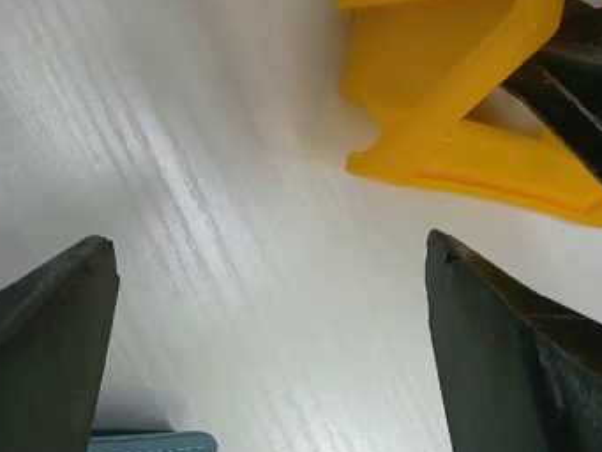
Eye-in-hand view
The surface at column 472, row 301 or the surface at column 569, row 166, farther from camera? Seen from the camera, of the surface at column 472, row 301 and the surface at column 569, row 166 the further one is the surface at column 569, row 166.
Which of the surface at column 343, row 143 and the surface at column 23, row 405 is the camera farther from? Between the surface at column 343, row 143 and the surface at column 23, row 405, the more distant from the lens is the surface at column 343, row 143.
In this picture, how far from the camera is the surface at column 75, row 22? Relative to the camera, the surface at column 75, row 22 sits at a depth of 16.3 cm.
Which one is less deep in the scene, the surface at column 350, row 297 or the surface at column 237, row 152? Weighing the surface at column 350, row 297 against the surface at column 237, row 152 for camera distance, the nearer is the surface at column 237, row 152.
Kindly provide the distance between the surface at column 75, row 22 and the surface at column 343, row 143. The distance of the surface at column 75, row 22 from the surface at column 343, row 143 is about 9.2 cm.
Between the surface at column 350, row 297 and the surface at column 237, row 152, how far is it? The estimated distance from the surface at column 350, row 297 to the surface at column 237, row 152 is 6.6 cm.
